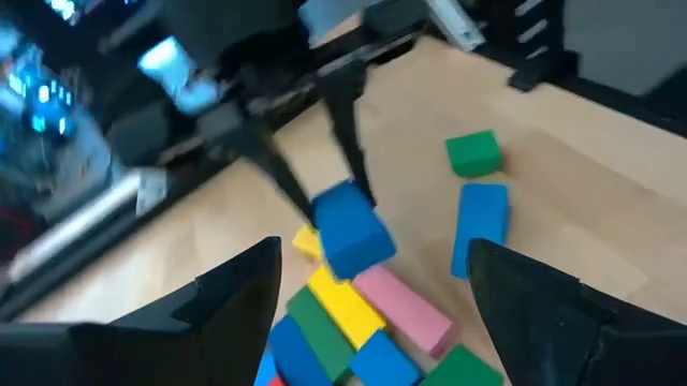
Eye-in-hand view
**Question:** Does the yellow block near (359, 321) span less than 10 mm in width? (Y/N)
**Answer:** N

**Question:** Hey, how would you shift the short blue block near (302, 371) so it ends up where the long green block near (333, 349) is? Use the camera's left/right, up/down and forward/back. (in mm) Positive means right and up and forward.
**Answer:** (20, 15, -1)

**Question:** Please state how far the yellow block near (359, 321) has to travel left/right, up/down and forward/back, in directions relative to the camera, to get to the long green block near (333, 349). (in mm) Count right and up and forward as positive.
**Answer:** (-17, -17, -2)

